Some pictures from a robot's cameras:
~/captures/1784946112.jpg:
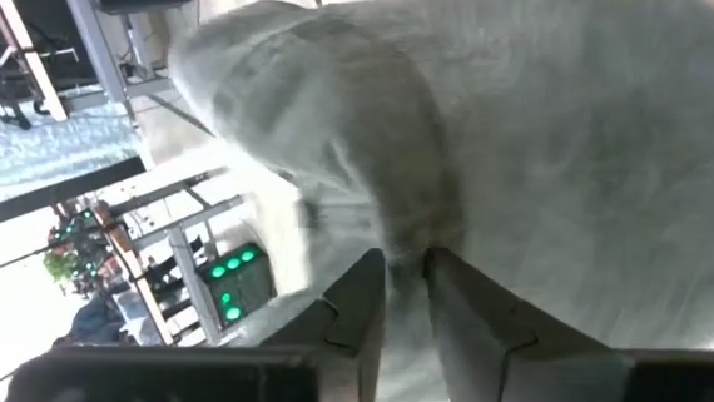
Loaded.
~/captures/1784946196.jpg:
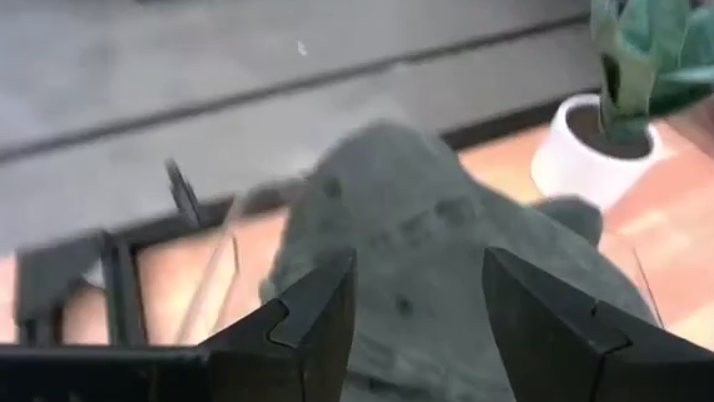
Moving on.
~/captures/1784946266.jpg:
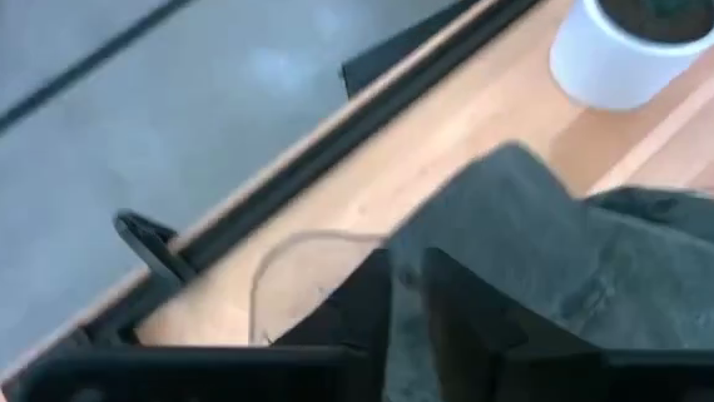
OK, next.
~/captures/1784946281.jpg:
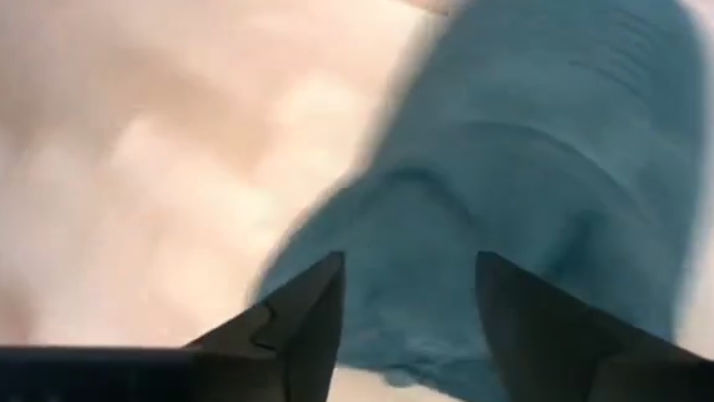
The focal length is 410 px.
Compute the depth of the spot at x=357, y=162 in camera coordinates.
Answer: about 24.3cm
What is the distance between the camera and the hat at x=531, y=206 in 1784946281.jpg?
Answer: about 17.3cm
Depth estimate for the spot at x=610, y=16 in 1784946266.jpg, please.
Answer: about 27.1cm
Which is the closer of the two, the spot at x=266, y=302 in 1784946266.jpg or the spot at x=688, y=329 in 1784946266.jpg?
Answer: the spot at x=688, y=329 in 1784946266.jpg
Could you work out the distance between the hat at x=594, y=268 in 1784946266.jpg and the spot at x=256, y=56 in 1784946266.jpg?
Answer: about 146.7cm
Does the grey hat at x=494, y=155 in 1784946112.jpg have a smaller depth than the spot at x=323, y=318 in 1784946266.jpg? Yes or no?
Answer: no
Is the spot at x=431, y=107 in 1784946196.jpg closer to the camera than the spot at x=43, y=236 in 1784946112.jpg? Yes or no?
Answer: yes
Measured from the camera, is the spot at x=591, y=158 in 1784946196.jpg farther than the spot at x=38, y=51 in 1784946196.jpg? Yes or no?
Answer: no
